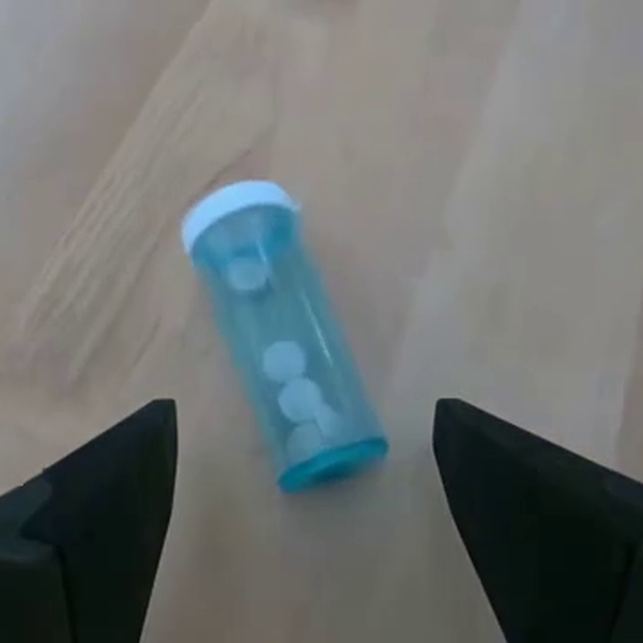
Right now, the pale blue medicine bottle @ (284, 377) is 0.01 metres from the gripper tips.
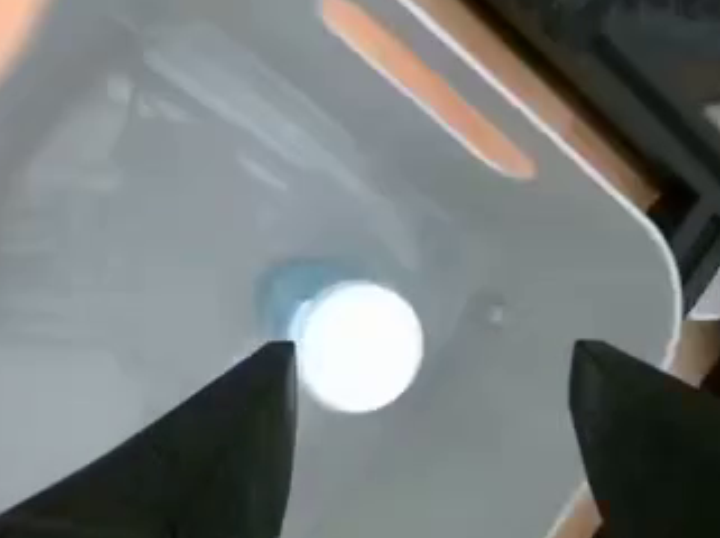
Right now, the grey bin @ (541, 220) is 0.07 metres from the gripper tips.
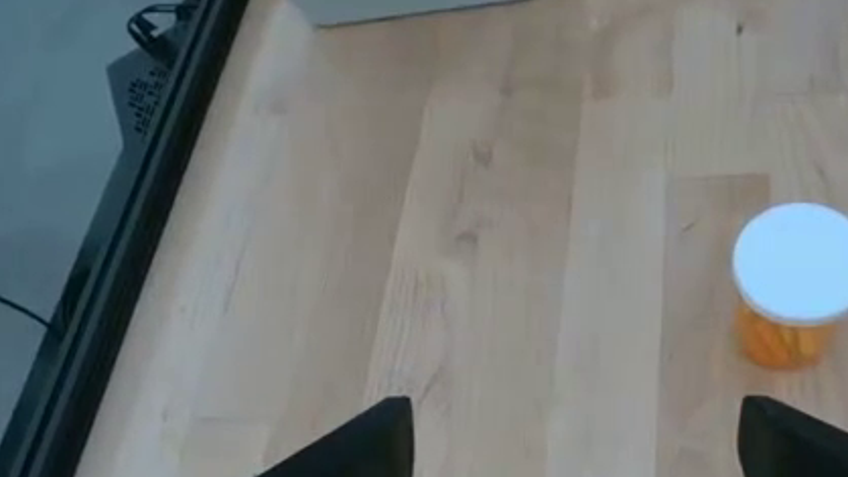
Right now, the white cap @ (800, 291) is 0.14 metres from the gripper tips.
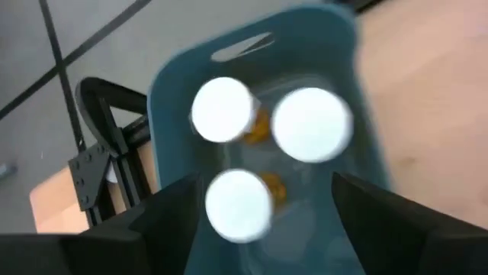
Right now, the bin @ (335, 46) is 0.11 metres from the gripper tips.
